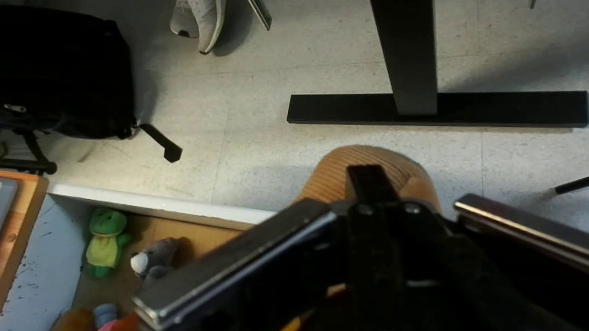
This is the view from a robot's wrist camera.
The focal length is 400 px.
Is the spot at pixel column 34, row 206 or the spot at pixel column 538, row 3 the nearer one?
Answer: The spot at pixel column 34, row 206
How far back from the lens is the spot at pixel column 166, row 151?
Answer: 107.6 cm
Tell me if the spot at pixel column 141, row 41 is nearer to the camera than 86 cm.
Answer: No
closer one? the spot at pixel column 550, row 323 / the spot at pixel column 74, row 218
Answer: The spot at pixel column 550, row 323
